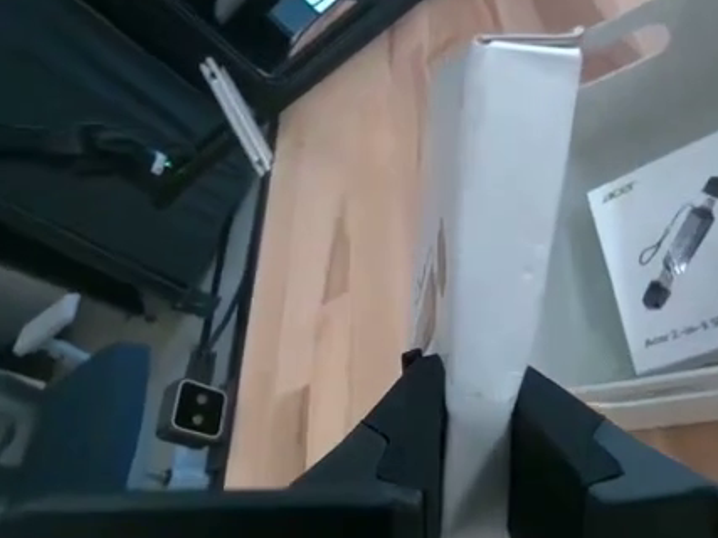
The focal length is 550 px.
Input: farther from camera: the spot at pixel (42, 32) or the spot at pixel (83, 284)? Tell me briefly.
Output: The spot at pixel (83, 284) is the farther one.
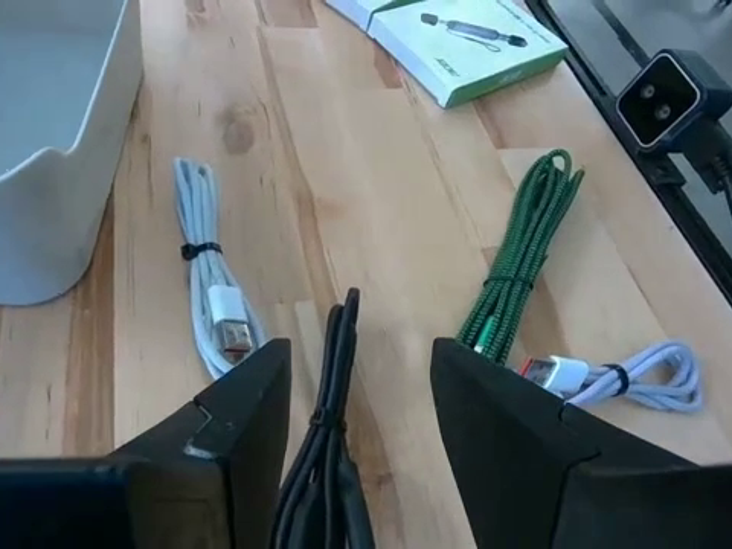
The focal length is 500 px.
Input: farther from camera: the spot at pixel (696, 412) or the spot at pixel (633, 136)? Tell me briefly.
Output: The spot at pixel (633, 136) is the farther one.
